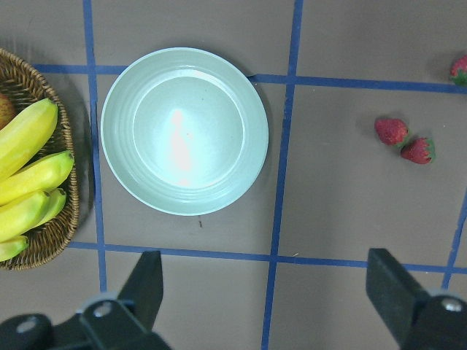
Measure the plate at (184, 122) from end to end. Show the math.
True size ≈ 19.6 cm
Edges: (184, 47), (184, 214)
Size in pixels = 214 − 47 = 167 px
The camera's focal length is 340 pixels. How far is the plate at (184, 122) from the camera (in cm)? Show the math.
Depth = focal length × true size / size in pixels = 340 × 19.6 / 167 = 39.9 cm
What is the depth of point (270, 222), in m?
0.453
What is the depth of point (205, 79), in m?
0.396
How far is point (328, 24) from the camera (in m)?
0.385
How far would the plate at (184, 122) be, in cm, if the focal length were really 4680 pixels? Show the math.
Depth = focal length × true size / size in pixels = 4680 × 19.6 / 167 = 549.3 cm
